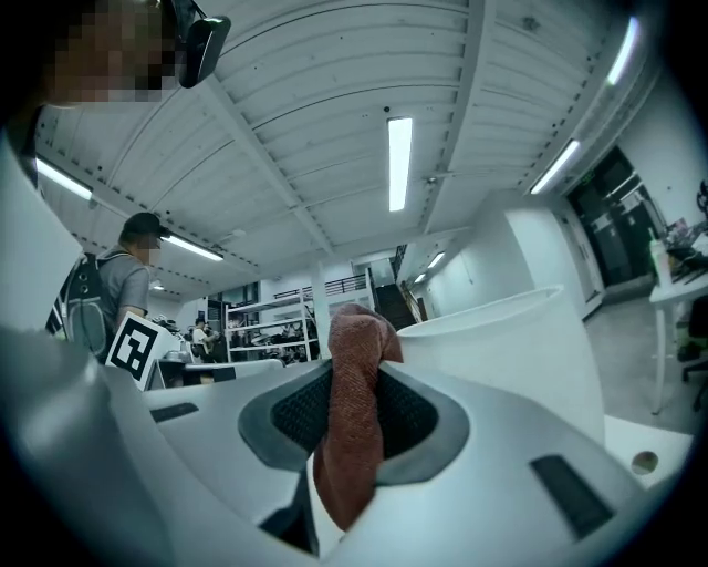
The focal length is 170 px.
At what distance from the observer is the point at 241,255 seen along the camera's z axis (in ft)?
10.231

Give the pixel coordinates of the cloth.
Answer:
(352, 415)

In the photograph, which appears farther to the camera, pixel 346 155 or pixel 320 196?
pixel 320 196

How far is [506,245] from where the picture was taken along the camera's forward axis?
7.769 feet

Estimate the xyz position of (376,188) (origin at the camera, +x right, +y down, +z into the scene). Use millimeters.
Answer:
(305, -1291, 2221)

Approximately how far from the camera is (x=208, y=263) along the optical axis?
9.557 ft

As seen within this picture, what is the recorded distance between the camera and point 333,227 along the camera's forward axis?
2.959 m

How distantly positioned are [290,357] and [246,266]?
2213 millimetres

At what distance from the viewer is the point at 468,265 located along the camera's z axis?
12.242 ft

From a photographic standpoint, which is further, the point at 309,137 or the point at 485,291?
the point at 485,291

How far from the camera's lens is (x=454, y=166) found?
1.682 m

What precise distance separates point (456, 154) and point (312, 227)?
223.7 cm

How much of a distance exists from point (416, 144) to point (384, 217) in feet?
4.734

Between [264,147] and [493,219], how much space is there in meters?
3.733

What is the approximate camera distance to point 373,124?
131.1 centimetres

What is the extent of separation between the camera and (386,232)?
11.259 ft

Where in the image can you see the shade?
(505, 342)

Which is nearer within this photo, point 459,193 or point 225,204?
point 225,204

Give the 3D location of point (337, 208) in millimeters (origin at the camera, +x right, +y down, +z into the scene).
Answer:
(-274, -1099, 2500)
